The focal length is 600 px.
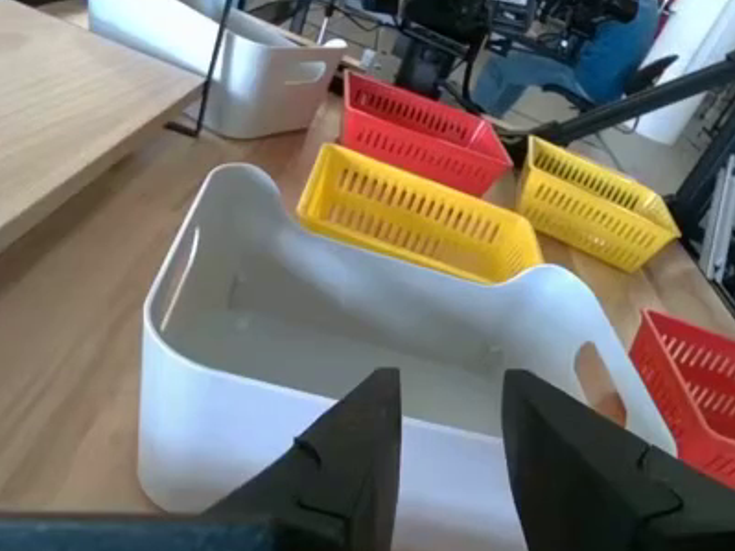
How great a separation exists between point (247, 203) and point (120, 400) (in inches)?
4.31

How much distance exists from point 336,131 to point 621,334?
1.079 feet

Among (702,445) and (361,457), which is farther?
(702,445)

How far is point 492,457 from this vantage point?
0.661ft

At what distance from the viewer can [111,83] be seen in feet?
1.324

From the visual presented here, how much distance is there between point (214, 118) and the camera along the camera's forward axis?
49.6 centimetres

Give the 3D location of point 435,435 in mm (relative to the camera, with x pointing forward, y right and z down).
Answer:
(197, 23, 54)

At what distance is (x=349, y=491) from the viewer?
6.2cm

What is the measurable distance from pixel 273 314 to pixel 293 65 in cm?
25.5

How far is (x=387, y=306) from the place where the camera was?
337mm

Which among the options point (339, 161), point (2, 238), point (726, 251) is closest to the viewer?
point (2, 238)

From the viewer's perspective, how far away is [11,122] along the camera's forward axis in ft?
1.046

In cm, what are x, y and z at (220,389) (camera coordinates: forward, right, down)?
(18.1, -4.4, 3.4)

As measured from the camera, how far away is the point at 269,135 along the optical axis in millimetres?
531

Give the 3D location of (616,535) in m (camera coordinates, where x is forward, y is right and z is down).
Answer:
(0.061, 0.027, 0.028)

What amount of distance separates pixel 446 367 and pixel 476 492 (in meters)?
0.136

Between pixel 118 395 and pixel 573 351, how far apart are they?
20.8 cm

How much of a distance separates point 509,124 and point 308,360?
47.0 centimetres

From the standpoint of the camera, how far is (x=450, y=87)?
648mm

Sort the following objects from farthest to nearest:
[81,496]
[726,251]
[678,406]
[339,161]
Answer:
[726,251], [339,161], [678,406], [81,496]

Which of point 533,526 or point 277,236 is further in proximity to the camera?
point 277,236

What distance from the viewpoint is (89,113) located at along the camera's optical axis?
357 mm

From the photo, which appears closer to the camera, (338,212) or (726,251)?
(338,212)
